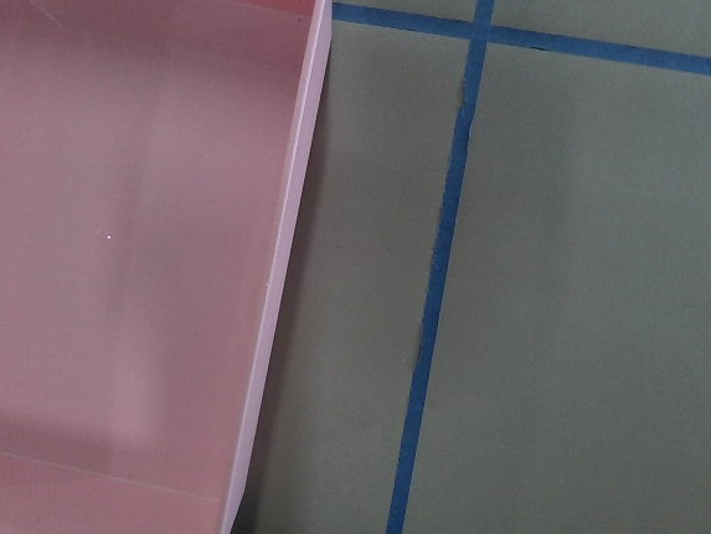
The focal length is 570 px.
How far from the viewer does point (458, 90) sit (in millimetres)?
346

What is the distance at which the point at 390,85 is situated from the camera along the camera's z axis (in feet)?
1.138

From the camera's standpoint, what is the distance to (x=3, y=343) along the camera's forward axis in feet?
1.183

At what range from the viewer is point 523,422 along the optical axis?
0.354 m

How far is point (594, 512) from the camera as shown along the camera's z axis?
1.166 ft

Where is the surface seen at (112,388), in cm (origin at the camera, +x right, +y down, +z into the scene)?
(-15.3, 7.6, 36.0)

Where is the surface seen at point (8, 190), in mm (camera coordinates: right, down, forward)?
(-217, -48, 356)

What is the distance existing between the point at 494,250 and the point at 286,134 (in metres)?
0.145

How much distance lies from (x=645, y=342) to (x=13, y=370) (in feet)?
1.293

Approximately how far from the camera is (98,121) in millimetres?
352

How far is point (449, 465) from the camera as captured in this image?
0.357 meters

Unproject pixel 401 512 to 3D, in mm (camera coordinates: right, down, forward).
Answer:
(29, 154, 360)

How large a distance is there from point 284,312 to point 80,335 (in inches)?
5.12

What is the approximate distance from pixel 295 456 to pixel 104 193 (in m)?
0.202

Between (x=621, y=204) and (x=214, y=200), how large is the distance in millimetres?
247

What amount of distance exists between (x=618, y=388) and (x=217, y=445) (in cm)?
25.0

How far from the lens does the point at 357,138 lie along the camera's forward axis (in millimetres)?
349

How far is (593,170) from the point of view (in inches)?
13.61
